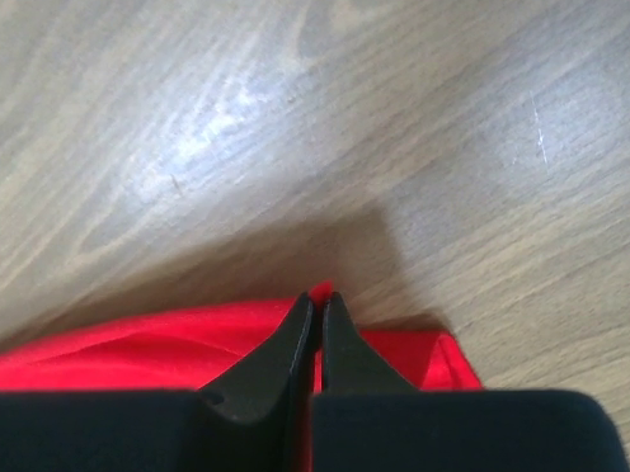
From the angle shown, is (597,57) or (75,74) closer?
(597,57)

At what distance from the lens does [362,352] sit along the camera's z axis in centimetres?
9.7

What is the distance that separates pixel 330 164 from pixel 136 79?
7.5 centimetres

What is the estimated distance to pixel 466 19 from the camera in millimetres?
150

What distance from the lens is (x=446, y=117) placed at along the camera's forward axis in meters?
0.165

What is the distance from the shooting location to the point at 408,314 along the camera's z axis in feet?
0.669

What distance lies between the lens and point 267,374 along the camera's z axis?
86 millimetres

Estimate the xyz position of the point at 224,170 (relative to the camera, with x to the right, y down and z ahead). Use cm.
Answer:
(-3.4, -2.5, 19.0)

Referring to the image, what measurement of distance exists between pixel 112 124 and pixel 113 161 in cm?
1.5

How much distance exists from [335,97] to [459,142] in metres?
0.045

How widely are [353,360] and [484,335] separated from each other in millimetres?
127

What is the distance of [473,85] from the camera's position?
0.158 m

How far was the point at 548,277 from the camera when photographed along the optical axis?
0.184 m

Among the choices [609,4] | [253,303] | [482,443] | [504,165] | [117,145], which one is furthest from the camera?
[253,303]

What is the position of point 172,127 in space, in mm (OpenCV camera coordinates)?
(-52, -40, 186)

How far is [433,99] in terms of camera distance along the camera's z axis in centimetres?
16.3

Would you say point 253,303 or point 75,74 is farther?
point 253,303

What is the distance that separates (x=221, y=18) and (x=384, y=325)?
13.2 cm

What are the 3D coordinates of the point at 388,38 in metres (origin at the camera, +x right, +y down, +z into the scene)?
(0.023, -0.063, 0.157)

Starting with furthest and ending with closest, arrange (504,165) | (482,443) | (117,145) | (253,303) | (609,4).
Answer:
(253,303), (117,145), (504,165), (609,4), (482,443)

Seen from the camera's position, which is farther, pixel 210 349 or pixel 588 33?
pixel 210 349

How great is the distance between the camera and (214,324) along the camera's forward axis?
0.207m

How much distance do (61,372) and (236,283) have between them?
96mm
